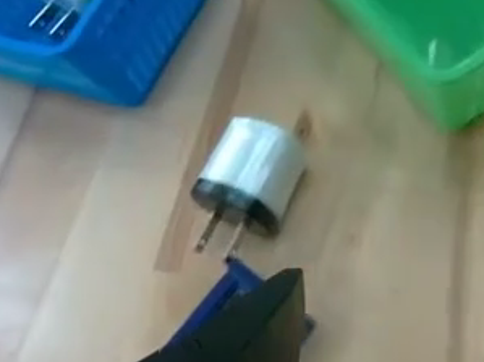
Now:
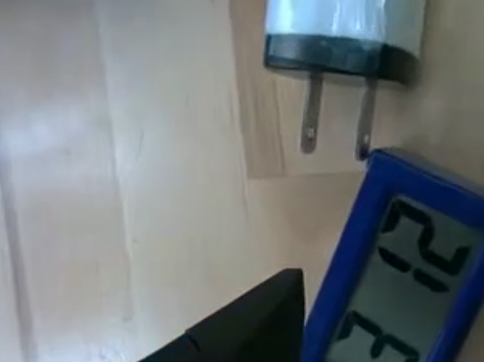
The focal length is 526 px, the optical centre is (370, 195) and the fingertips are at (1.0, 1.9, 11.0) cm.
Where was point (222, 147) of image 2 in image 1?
[145, 246]
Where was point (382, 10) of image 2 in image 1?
[265, 179]
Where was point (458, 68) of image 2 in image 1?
[299, 237]
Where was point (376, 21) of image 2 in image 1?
[260, 185]
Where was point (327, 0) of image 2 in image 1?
[239, 169]
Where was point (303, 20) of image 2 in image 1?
[222, 175]
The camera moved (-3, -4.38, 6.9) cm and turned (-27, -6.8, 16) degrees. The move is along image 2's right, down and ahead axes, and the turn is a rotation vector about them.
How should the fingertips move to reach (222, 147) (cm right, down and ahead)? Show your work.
Match in image 1: (145, 246)
Lens distortion: small
Corrected for the turn = (145, 246) rotated by (27, 6.8, -16) degrees = (196, 49)
Parallax in y = 49 - 147 = -98 px
Pixels from centre = 49 - 195 = -146 px
Depth = (focal length * move down - pixels from centre * move ahead) / parallax = (526 * (-4.38) - (-146) * 6.9) / (-98) = (-2303.88 - (-1007.4)) / (-98) = -1296.48 / (-98) = 13.2 cm
Right of the camera = (x - centre x) * depth / focal length = (222 - 370) * 13.2 / 526 = -3.7 cm
Down from the camera = (y - centre y) * depth / focal length = (147 - 195) * 13.2 / 526 = -1.2 cm
From the fingertips = (right, down, depth) - fingertips = (-3.7, -1.2, 13.2) - (1.0, 1.9, 11.0) = (-4.7, -3.1, 2.2) cm
Between the fingers? no
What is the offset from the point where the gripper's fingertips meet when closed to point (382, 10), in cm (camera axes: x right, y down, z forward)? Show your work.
Match in image 1: (265, 179)
Lens distortion: small
Corrected for the turn = (265, 179) rotated by (27, 6.8, -16) degrees = (282, -61)
Parallax in x = 282 - 382 = -100 px
Pixels from centre = 282 - 370 = -88 px
Depth = (focal length * move right - pixels from centre * move ahead) / parallax = (526 * (-3) - (-88) * 6.9) / (-100) = (-1578 - (-607.2)) / (-100) = -970.8 / (-100) = 9.7 cm
Right of the camera = (x - centre x) * depth / focal length = (382 - 370) * 9.7 / 526 = 0.2 cm
Down from the camera = (y - centre y) * depth / focal length = (10 - 195) * 9.7 / 526 = -3.4 cm
From the fingertips = (right, down, depth) - fingertips = (0.2, -3.4, 9.7) - (1.0, 1.9, 11.0) = (-0.8, -5.3, -1.3) cm
Between the fingers? no
